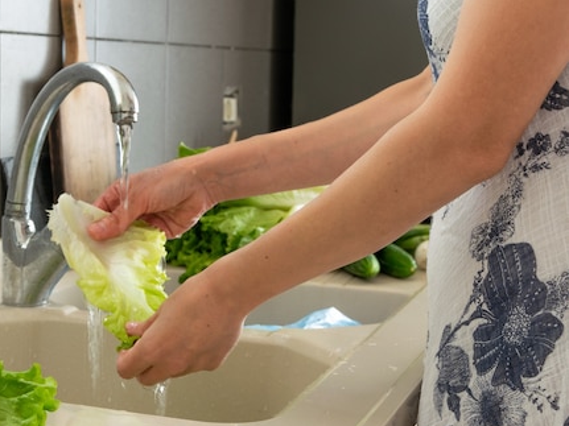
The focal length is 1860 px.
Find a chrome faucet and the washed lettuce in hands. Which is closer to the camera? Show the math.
Chrome faucet: at (17, 223), depth ≈ 206.6 cm
Washed lettuce in hands: at (112, 265), depth ≈ 181.7 cm
Comparison: 181.7 < 206.6
Closer to the camera: washed lettuce in hands
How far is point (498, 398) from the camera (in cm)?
165.6
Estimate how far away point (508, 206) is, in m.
1.642
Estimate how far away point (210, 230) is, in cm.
240.9
